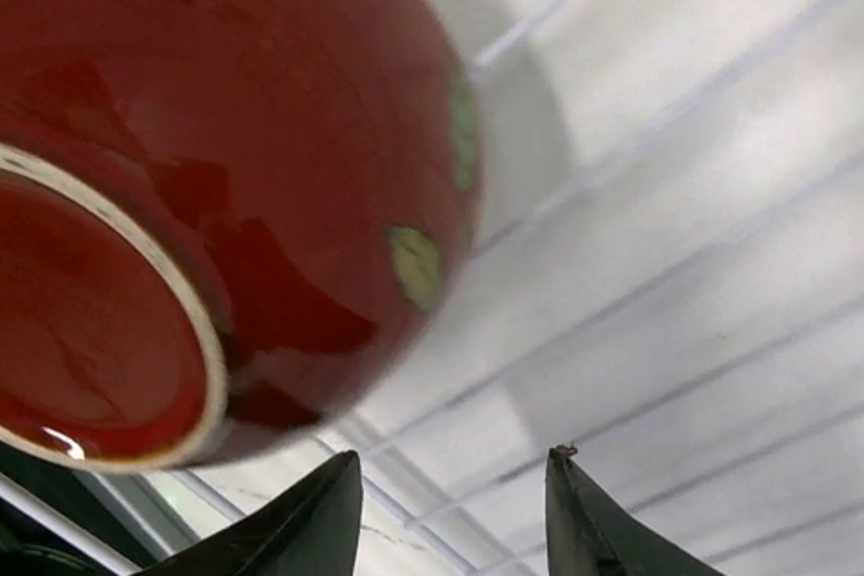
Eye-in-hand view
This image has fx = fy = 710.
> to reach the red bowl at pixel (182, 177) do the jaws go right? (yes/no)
No.
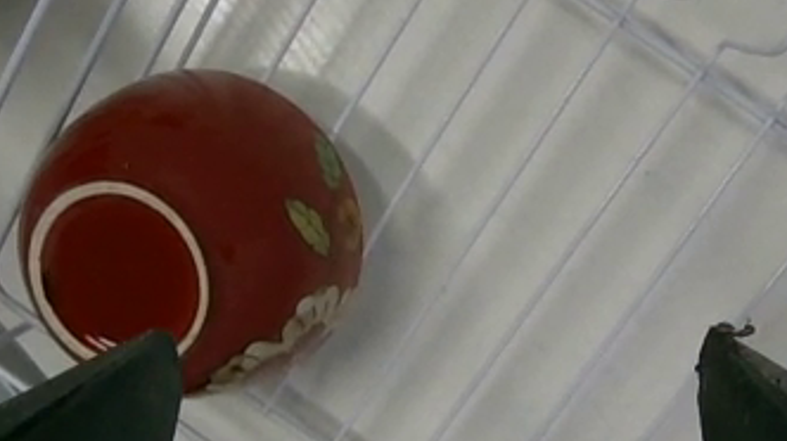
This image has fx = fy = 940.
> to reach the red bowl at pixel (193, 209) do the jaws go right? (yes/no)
No.
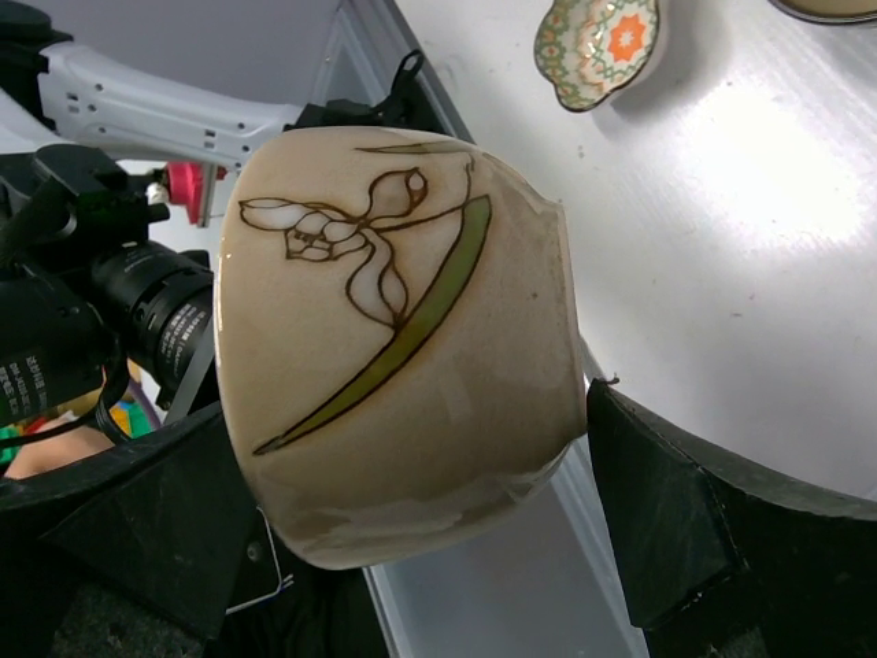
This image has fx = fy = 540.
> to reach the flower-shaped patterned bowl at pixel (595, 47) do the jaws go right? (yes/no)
Yes.
